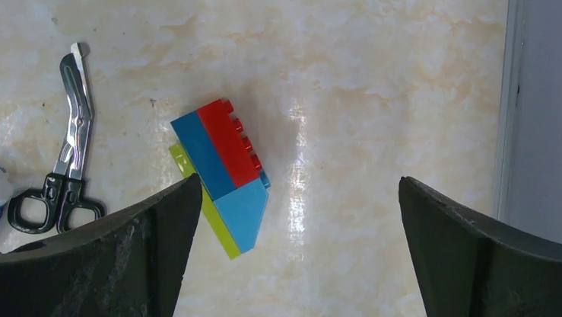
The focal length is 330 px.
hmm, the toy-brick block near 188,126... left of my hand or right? left
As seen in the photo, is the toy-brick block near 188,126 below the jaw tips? no
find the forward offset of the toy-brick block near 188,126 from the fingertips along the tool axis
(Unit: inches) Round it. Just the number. 3
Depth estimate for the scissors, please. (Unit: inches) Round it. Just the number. 10
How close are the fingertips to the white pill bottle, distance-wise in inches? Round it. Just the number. 9
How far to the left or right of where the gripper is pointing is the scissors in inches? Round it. 7 left
